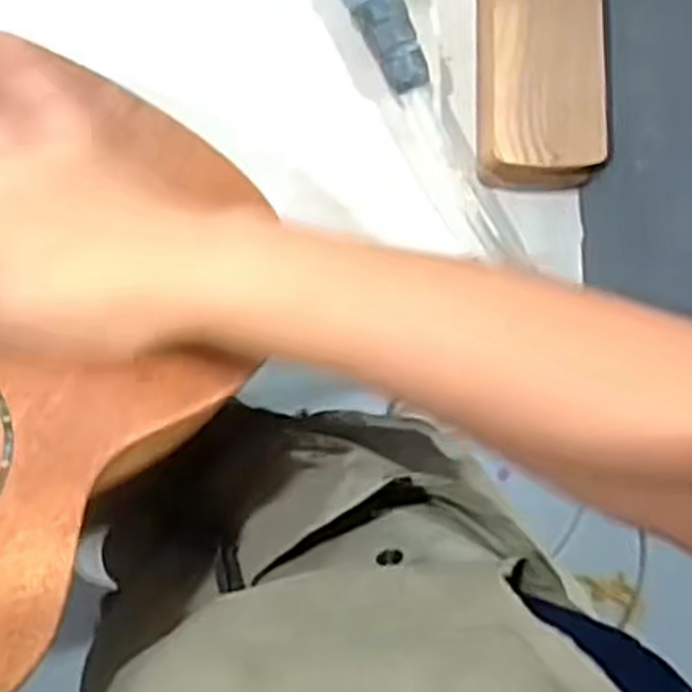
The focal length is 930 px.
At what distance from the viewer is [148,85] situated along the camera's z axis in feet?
1.523

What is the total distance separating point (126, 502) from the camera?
115.6cm

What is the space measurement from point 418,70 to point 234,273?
0.197 metres

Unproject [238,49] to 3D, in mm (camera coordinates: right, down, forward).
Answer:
(-57, -155, 472)

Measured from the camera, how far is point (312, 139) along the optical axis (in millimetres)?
480

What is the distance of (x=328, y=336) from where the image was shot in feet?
1.022

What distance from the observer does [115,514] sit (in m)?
1.143

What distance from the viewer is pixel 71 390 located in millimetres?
324

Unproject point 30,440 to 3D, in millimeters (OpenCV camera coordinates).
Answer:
(-110, 33, 309)

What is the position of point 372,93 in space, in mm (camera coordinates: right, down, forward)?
(11, -131, 483)

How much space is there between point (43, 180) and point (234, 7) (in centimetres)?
19.3

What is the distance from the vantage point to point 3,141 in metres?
0.326

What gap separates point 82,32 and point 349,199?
0.531 feet

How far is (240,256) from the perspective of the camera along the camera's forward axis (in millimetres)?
322

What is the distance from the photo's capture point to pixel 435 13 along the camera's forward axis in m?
0.492
